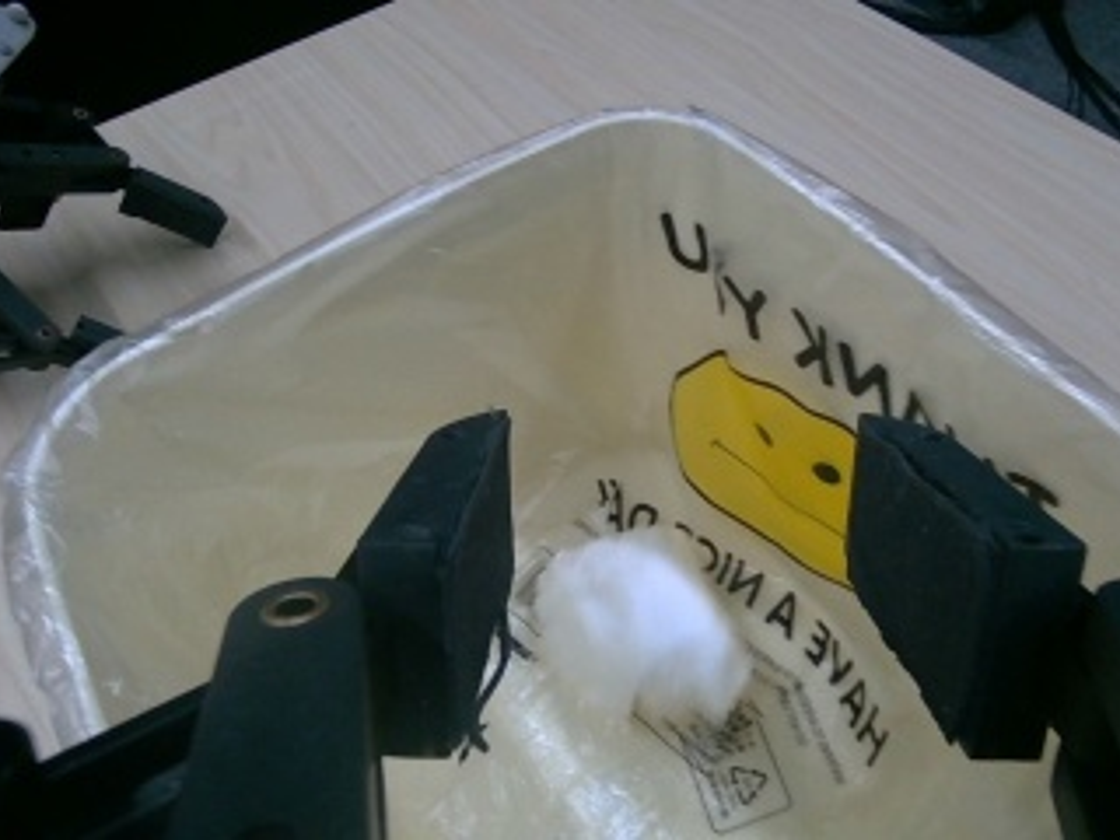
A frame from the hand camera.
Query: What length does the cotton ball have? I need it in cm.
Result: 7.5
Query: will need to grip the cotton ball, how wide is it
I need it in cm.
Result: 5.2
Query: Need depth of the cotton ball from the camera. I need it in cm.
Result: 23.7
